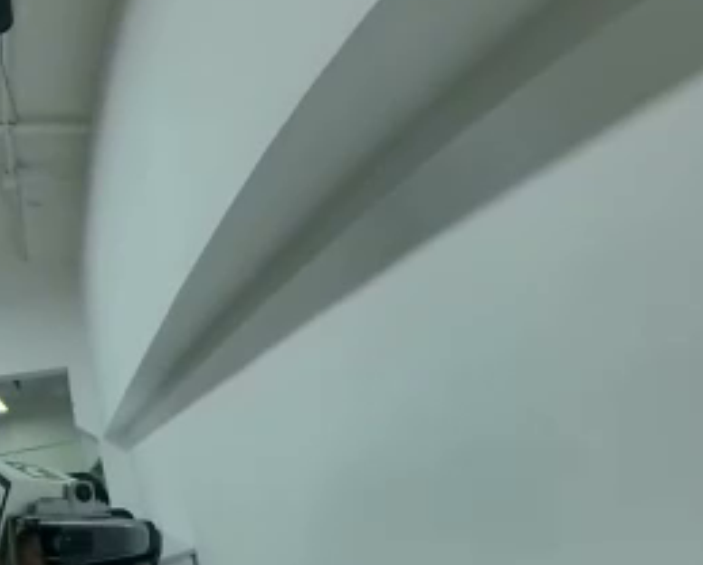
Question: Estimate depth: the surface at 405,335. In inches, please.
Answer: approximately 21.8 inches

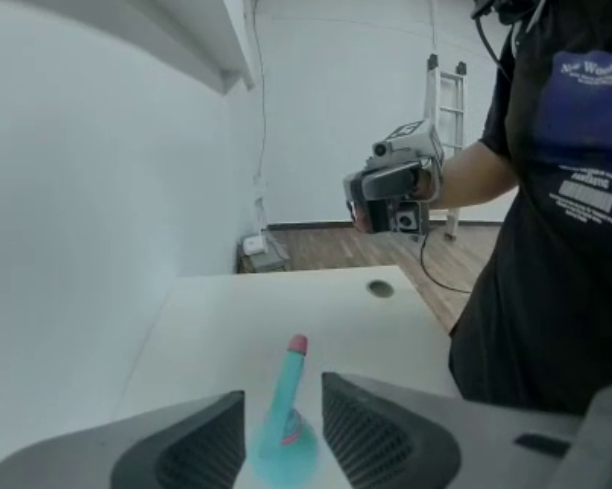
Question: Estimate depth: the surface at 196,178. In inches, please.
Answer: approximately 29.1 inches

